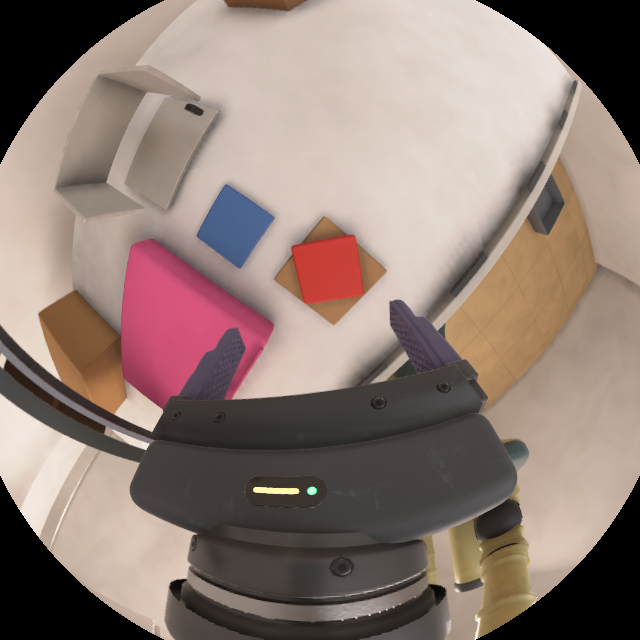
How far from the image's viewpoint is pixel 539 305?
1.07m

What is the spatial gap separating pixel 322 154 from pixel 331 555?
0.921 ft

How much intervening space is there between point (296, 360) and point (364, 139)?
313 millimetres

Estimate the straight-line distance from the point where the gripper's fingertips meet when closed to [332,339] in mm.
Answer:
150

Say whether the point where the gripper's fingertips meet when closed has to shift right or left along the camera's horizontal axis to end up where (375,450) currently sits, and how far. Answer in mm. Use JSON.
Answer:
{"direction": "right", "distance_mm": 18}

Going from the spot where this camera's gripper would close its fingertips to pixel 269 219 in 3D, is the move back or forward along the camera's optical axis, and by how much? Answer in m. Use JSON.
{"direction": "forward", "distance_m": 0.072}

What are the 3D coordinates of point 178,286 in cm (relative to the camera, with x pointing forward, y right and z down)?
(22.1, -17.3, -4.1)

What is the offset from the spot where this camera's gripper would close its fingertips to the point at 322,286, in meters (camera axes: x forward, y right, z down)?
(0.098, 0.008, -0.044)

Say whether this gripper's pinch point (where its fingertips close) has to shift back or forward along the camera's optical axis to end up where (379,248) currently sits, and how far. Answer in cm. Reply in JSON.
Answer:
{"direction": "forward", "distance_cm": 8.5}

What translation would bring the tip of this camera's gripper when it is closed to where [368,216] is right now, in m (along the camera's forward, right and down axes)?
(0.068, 0.060, -0.123)

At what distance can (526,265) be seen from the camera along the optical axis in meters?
0.95

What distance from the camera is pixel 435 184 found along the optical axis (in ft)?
0.63

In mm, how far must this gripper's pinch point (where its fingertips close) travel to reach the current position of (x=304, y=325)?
140

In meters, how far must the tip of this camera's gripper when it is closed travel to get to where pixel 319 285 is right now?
0.11

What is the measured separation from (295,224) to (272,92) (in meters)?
0.18

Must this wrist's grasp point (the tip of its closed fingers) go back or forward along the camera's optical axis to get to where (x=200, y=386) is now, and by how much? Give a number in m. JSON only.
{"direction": "back", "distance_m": 0.057}

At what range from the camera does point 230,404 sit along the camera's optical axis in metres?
0.07

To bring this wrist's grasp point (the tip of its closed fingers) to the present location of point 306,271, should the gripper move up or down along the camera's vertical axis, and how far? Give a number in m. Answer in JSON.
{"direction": "up", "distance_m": 0.061}

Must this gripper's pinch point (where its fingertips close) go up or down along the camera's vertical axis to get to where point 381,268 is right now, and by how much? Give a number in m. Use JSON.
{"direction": "up", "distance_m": 0.066}

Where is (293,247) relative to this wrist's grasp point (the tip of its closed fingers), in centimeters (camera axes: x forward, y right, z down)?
(7.9, -2.5, -8.6)
